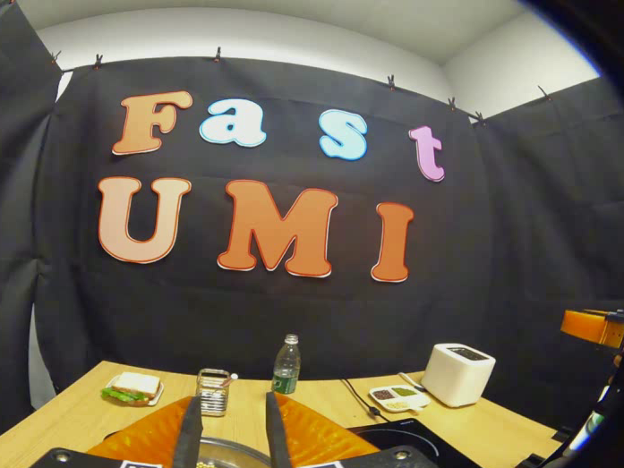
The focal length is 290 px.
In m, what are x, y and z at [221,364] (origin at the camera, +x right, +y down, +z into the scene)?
(-0.281, 0.500, 0.834)

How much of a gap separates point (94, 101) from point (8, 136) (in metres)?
0.34

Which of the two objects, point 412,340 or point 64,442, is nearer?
point 64,442

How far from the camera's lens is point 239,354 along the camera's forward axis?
0.84 m

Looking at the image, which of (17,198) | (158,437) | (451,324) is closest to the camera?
(158,437)

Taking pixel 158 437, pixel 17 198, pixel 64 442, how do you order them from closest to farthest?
pixel 158 437, pixel 64 442, pixel 17 198

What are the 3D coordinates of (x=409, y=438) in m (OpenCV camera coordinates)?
(0.225, 0.414, 0.386)

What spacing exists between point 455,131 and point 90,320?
1.63 metres

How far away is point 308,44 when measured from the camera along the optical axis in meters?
1.04

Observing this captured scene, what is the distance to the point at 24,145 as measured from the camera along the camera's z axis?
545mm

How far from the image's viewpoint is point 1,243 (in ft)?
1.57

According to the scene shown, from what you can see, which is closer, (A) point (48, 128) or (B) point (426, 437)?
(B) point (426, 437)

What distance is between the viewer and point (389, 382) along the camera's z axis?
0.73 m

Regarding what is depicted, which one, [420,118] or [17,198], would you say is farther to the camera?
[420,118]

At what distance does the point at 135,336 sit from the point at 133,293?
175 mm

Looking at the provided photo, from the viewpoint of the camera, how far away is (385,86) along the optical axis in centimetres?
104.6

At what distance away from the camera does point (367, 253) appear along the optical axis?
0.91 meters

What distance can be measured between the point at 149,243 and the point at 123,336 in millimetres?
381

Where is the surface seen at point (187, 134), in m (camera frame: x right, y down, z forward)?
(-0.378, -0.376, 0.813)

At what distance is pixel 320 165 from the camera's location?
92.5 cm

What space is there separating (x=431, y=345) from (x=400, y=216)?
1.706ft

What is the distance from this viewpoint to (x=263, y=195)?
0.87 m

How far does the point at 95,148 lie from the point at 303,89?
77.1cm
